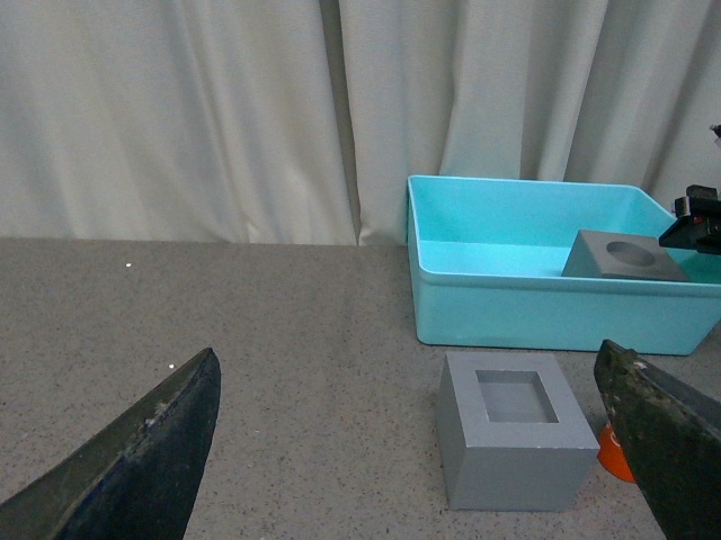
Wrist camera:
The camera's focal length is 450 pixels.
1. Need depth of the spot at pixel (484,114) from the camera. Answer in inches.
About 22.1 in
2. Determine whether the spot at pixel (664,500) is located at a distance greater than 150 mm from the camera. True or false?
False
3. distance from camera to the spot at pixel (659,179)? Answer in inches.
About 25.5 in
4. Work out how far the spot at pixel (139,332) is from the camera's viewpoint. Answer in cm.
About 49.4 cm
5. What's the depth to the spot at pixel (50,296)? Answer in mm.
About 544 mm
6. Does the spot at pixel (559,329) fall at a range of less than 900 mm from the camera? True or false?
True
